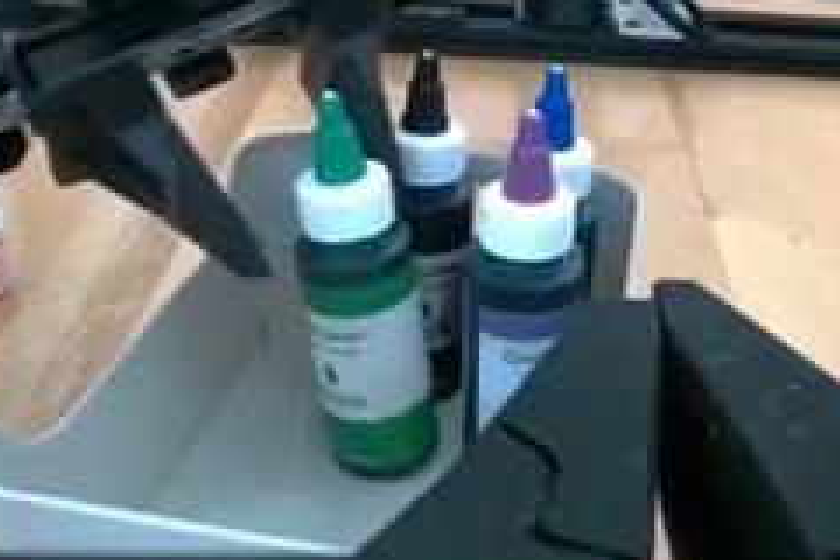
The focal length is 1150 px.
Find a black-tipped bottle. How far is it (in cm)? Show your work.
Location: (432, 138)
Edges: (428, 50), (448, 396)
Size in pixels = √((448 − 428)² + (396 − 50)²) = 347 px
True size ≈ 11.5 cm
Distance = focal length × true size / size in pixels = 1150 × 11.5 / 347 = 38.1 cm
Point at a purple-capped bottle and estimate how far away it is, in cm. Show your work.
Location: (530, 260)
Edges: (474, 271), (582, 276)
Size in pixels = √((582 − 474)² + (276 − 271)²) = 108 px
True size ≈ 3.0 cm
Distance = focal length × true size / size in pixels = 1150 × 3.0 / 108 = 31.9 cm
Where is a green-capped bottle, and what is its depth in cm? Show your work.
Location: (351, 250)
Edges: (305, 292), (416, 275)
Size in pixels = √((416 − 305)² + (292 − 275)²) = 112 px
True size ≈ 3.2 cm
Distance = focal length × true size / size in pixels = 1150 × 3.2 / 112 = 32.9 cm
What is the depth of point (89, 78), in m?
0.31
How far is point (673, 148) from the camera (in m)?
0.61
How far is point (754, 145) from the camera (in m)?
0.62
